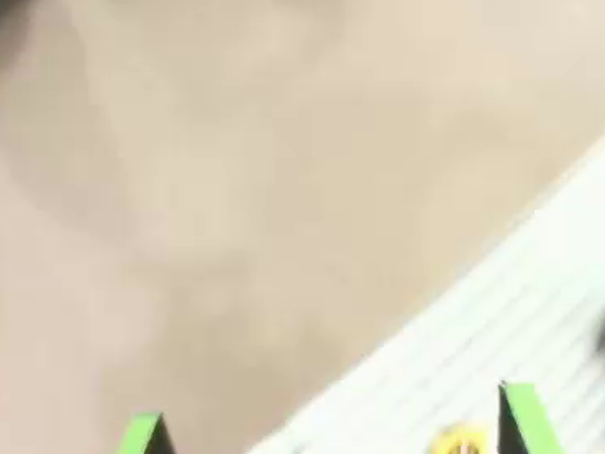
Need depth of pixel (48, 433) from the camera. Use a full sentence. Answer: The camera sees pixel (48, 433) at a depth of 0.365 metres.
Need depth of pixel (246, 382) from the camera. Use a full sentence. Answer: The camera sees pixel (246, 382) at a depth of 0.399 metres.
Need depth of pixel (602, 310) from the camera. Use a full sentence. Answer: The camera sees pixel (602, 310) at a depth of 0.628 metres.
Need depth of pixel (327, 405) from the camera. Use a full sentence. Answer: The camera sees pixel (327, 405) at a depth of 0.550 metres.
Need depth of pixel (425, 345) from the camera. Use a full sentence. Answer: The camera sees pixel (425, 345) at a depth of 0.578 metres.
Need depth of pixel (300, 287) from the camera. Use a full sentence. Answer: The camera sees pixel (300, 287) at a depth of 0.415 metres.
